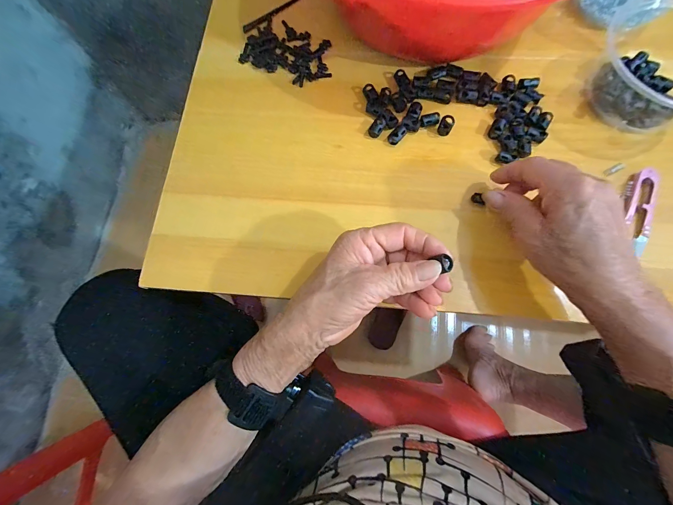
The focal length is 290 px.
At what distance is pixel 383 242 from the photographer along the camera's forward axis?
0.224m

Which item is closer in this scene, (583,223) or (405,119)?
(583,223)

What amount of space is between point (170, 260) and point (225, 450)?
7.29 inches

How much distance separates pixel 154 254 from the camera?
11.79 inches

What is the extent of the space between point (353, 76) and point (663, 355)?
360mm

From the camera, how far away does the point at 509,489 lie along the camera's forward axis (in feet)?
0.819

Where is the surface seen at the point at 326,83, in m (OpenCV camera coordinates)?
(-0.011, -0.197, 0.335)

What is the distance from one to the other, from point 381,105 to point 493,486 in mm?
380

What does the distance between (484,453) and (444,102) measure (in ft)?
1.216

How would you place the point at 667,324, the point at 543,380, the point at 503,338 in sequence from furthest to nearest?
1. the point at 503,338
2. the point at 543,380
3. the point at 667,324

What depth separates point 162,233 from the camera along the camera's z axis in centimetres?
30.2

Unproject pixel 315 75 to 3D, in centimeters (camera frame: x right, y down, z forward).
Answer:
(-2.4, -20.7, 33.6)

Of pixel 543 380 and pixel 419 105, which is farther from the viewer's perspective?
pixel 543 380

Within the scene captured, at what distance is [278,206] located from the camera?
0.301m

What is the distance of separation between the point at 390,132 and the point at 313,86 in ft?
0.355

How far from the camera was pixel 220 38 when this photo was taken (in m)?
0.356

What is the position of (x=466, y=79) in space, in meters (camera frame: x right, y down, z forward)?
(0.144, -0.192, 0.320)

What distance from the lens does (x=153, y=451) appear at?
23.3cm

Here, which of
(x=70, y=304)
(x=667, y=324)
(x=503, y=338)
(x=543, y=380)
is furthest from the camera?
(x=503, y=338)

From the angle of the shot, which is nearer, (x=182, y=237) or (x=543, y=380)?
(x=182, y=237)

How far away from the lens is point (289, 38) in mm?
351

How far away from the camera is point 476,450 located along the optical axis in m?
0.290

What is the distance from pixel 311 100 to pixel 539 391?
60.7 cm
